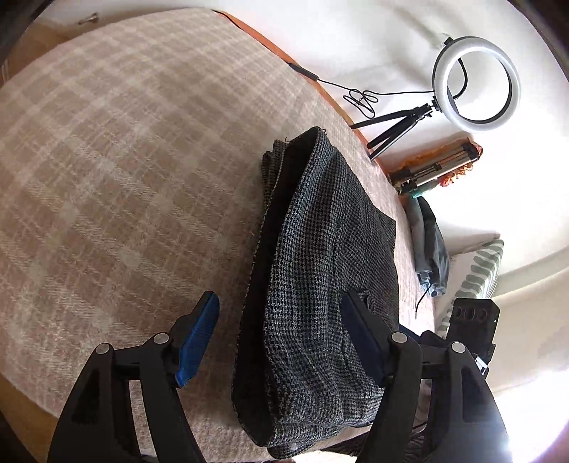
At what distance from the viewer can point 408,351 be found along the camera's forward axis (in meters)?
0.06

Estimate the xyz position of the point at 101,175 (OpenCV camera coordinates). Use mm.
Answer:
(-110, -37, 97)

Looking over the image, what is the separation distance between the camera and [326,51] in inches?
14.30

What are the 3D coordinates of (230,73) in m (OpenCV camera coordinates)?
(-0.061, -0.198, 0.210)

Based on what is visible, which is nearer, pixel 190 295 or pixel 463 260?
pixel 190 295

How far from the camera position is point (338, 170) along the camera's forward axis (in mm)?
163

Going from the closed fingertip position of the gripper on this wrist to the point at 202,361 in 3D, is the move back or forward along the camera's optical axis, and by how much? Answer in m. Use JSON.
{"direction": "back", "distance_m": 0.021}

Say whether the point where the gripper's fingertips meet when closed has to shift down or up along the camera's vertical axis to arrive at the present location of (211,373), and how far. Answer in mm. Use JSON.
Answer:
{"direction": "down", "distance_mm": 49}

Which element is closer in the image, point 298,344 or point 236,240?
point 298,344

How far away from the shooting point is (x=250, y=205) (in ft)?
0.56

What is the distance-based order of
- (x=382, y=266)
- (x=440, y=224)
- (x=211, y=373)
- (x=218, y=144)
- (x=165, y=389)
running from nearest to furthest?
(x=165, y=389)
(x=211, y=373)
(x=218, y=144)
(x=382, y=266)
(x=440, y=224)

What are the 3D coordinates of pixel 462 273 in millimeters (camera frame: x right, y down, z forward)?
(803, 166, 708)

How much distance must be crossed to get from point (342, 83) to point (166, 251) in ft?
1.76

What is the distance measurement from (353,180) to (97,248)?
0.646 ft

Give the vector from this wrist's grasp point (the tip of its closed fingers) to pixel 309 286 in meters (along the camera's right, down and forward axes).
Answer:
(0.017, -0.005, -0.006)

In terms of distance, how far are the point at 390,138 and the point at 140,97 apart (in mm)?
481

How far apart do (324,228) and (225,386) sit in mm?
122

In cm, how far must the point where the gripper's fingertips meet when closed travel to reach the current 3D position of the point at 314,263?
2.8

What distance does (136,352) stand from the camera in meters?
0.06

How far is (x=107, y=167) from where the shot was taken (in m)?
0.10

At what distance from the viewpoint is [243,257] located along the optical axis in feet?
0.50

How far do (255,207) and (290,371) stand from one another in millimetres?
124

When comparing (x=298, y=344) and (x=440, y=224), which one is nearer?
(x=298, y=344)

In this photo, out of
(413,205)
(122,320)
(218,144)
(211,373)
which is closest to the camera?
(122,320)

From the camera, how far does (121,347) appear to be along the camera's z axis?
8.1 cm

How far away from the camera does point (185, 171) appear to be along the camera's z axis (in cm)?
14.0

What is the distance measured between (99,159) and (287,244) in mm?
132
